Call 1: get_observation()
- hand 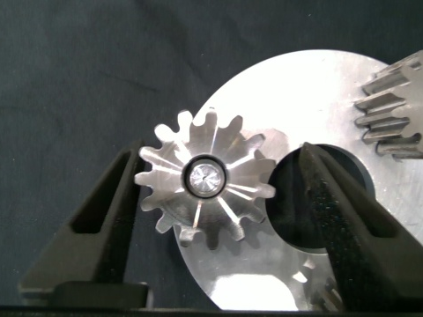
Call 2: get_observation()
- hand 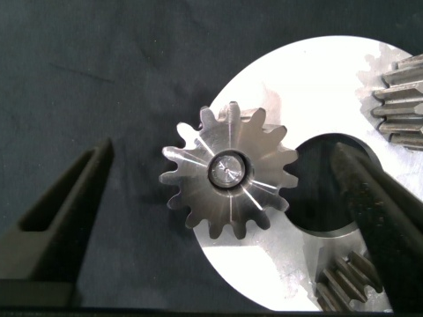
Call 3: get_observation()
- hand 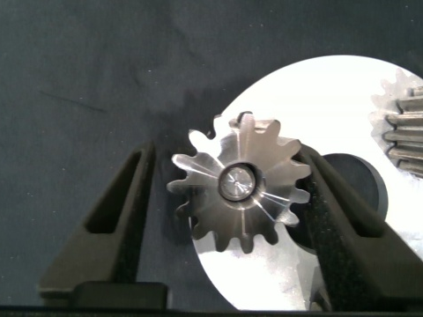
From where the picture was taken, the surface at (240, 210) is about 10.2 centimeters away.
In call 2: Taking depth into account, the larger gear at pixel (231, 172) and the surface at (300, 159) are 4.6 centimeters apart.
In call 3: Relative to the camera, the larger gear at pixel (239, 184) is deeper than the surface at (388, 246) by 2.7 centimeters.
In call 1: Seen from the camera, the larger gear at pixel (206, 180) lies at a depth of 10.0 centimeters.
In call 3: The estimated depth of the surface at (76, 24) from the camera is 12.6 centimeters.
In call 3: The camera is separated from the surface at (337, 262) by 8.4 centimeters.
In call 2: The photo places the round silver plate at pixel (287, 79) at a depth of 12.9 centimeters.
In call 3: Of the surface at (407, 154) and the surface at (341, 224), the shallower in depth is the surface at (341, 224).
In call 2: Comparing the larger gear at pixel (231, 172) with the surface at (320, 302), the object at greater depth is the surface at (320, 302).
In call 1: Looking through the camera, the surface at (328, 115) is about 12.9 centimeters away.
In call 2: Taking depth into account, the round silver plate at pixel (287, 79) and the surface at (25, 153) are 13.0 centimeters apart.
